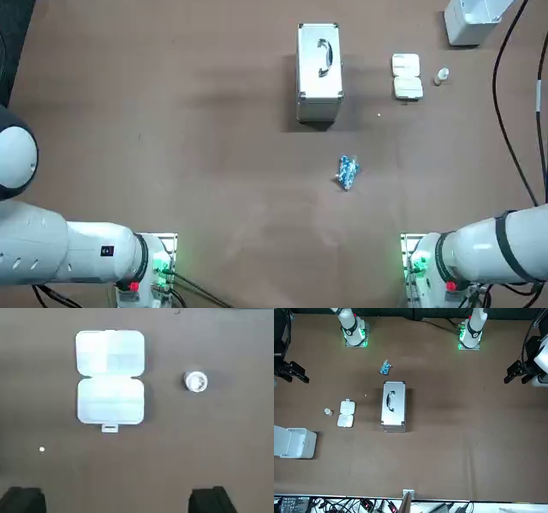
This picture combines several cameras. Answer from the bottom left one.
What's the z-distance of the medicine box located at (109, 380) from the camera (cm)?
56.5 cm
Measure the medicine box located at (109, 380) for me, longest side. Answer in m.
0.164 m
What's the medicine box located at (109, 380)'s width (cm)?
9.8 cm
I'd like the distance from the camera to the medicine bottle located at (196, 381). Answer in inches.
21.1 in
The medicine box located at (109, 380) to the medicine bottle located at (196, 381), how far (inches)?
5.6 in
